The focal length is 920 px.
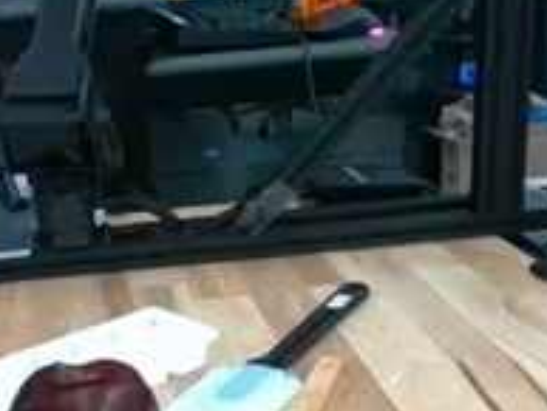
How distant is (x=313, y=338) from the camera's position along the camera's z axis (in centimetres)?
63.5

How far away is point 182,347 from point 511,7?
1.339 ft

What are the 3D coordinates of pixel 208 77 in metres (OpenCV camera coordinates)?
(-0.088, -0.163, 1.212)

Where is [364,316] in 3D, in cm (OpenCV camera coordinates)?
(6.5, 8.2, 68.1)

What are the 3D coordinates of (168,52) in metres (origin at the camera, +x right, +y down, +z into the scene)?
(-0.142, -0.199, 1.226)

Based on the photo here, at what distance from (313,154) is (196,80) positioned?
0.439 m

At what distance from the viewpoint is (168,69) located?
3.963 feet

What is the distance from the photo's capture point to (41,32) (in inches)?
29.09

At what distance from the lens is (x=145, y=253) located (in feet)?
2.651

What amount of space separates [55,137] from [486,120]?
37.3 cm

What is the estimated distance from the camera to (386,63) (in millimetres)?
796

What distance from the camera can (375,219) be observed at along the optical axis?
2.826 ft

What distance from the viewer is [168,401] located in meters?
0.550

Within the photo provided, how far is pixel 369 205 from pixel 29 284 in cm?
32.7

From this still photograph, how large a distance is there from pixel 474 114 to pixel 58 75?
0.363 meters

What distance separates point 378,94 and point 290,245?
0.490 feet

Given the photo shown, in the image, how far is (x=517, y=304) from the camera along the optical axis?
27.22 inches

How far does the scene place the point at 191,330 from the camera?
0.630 meters
